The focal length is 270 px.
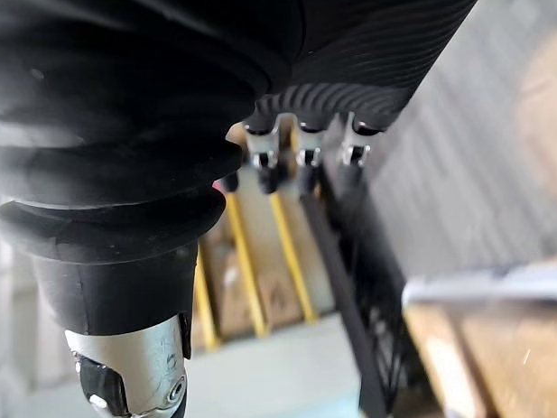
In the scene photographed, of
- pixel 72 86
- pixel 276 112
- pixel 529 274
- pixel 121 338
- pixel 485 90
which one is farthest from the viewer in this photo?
pixel 485 90

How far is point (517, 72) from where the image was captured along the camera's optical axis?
74.4 centimetres

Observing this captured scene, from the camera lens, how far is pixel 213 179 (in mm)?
64

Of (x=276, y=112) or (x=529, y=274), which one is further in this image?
(x=529, y=274)

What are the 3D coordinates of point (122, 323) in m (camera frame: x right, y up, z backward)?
(-0.041, -0.030, -0.070)

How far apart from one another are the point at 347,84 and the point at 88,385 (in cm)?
11.8

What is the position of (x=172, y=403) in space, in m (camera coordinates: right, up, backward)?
(-0.036, -0.067, -0.091)

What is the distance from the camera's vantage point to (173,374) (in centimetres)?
8.5

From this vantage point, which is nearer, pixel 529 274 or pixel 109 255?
pixel 109 255

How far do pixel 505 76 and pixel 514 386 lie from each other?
2.663 feet

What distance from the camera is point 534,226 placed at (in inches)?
32.40

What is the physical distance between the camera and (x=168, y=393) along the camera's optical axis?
85mm

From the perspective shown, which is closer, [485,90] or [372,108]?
[372,108]

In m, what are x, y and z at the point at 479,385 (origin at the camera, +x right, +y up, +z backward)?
(0.292, -0.257, -0.392)

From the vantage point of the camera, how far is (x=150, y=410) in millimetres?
85

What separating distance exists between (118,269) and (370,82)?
83 mm

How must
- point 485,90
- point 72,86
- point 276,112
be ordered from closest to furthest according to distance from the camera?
point 72,86 → point 276,112 → point 485,90

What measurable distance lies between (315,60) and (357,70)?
1.3 centimetres

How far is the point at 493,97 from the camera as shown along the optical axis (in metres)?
0.836

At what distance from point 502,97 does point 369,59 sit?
99.8 centimetres

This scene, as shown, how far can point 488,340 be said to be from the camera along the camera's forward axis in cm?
35.3

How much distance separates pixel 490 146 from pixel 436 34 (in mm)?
1050

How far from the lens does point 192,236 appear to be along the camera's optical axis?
66 millimetres
